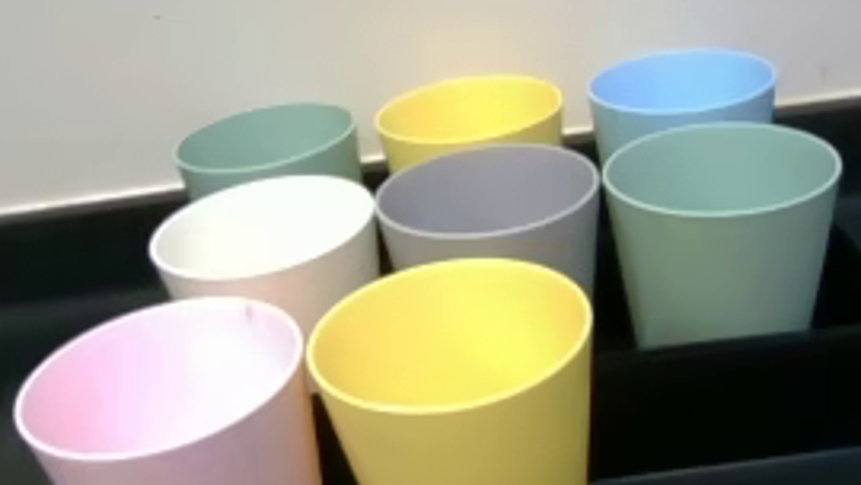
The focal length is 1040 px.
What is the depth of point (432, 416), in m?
0.24
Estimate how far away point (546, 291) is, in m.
0.28
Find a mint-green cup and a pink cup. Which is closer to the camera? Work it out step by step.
Mint-green cup: pixel (722, 263), depth: about 32.0 cm
Pink cup: pixel (161, 406), depth: about 28.9 cm
Depths: 28.9 < 32.0
Closer: pink cup
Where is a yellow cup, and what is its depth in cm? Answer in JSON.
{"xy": [451, 346], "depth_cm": 30.2}
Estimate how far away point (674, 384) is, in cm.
32.2
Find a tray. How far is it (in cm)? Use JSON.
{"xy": [814, 464], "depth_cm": 33.3}
